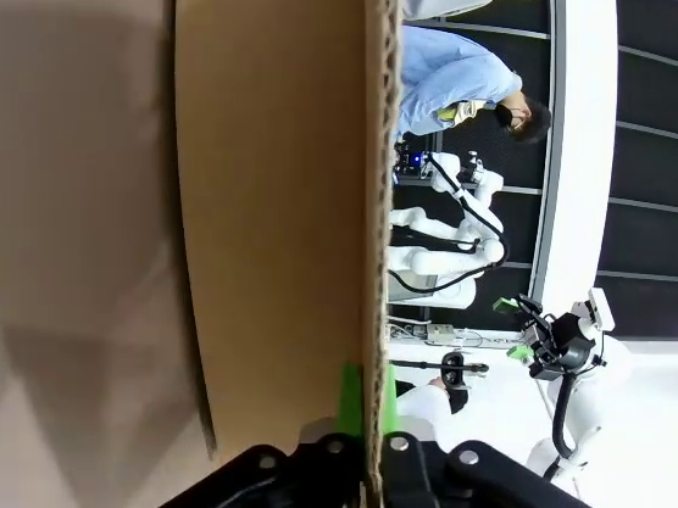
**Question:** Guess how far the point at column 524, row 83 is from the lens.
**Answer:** Maybe 4020 mm.

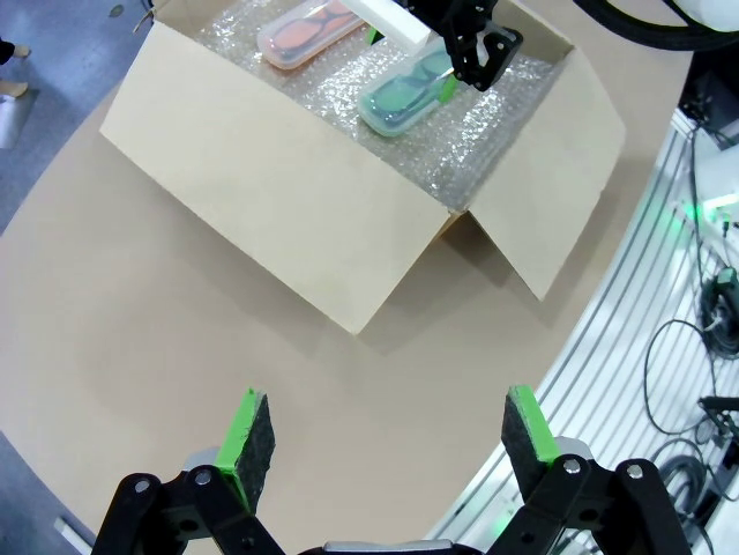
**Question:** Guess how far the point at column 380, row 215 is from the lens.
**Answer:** Maybe 319 mm.

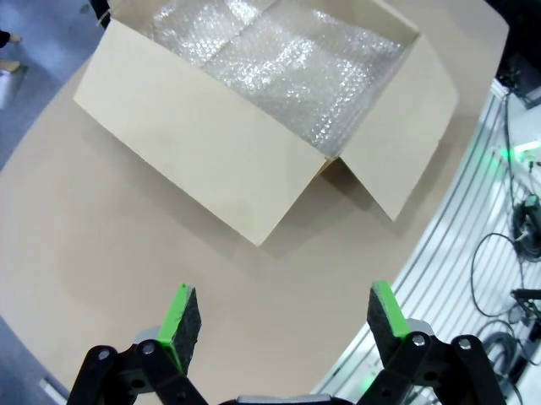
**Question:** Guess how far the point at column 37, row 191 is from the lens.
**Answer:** Maybe 374 mm.

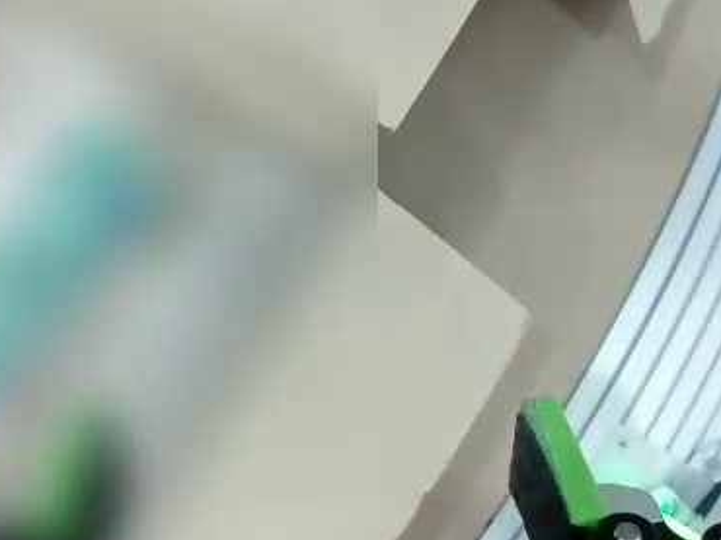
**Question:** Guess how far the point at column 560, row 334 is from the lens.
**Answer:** Maybe 394 mm.

